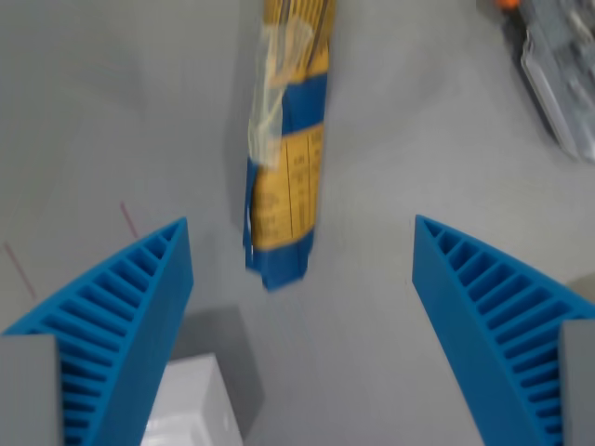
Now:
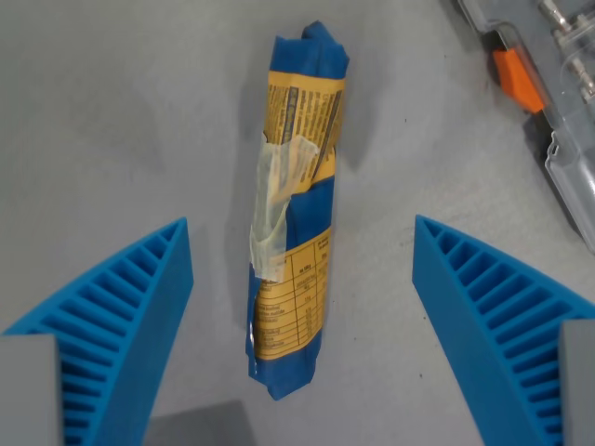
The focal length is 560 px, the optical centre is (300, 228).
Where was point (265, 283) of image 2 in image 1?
[261, 170]
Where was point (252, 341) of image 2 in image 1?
[249, 229]
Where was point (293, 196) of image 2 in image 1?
[289, 85]
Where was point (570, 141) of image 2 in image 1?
[544, 36]
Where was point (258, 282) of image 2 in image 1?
[255, 170]
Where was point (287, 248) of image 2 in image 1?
[283, 134]
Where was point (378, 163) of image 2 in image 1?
[368, 65]
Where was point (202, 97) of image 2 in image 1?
out of view
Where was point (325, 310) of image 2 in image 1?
[317, 214]
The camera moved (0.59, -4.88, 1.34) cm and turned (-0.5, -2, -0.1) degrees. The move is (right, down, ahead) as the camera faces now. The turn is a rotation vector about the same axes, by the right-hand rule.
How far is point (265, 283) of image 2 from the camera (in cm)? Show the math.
Same point in image 1: (261, 170)
Lens distortion: small
With the camera's turn undone = (261, 170) rotated by (0.5, 2, 0.1) degrees = (281, 165)
Parallax in y = 165 − 283 = -118 px
Pixels from centre = 165 − 228 = -63 px
Depth = (focal length × move down − pixels from centre × move ahead) ÷ parallax = (560 × (-4.88) − (-63) × 1.34) ÷ (-118) = (-2732.8 − (-84.42)) ÷ (-118) = -2648.38 ÷ (-118) = 22.4 cm
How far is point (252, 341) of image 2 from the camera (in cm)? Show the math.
Same point in image 1: (249, 229)
Lens distortion: small
With the camera's turn undone = (249, 229) rotated by (0.5, 2, 0.1) degrees = (269, 224)
Parallax in y = 224 − 341 = -117 px
Pixels from centre = 224 − 228 = -4 px
Depth = (focal length × move down − pixels from centre × move ahead) ÷ parallax = (560 × (-4.88) − (-4) × 1.34) ÷ (-117) = (-2732.8 − (-5.36)) ÷ (-117) = -2727.44 ÷ (-117) = 23.3 cm
